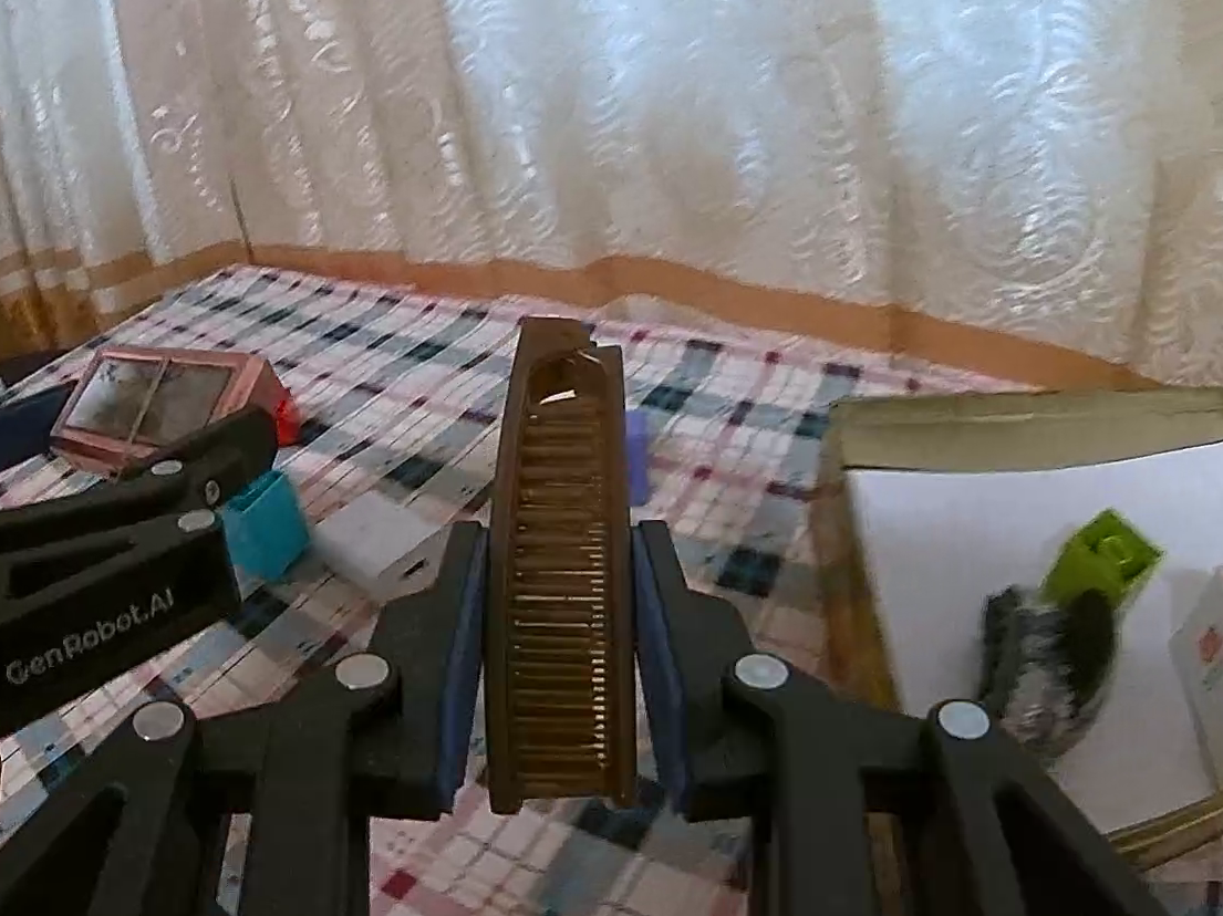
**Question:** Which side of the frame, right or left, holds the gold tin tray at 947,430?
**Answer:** right

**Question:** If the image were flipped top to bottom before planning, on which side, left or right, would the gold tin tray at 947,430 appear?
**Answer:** right

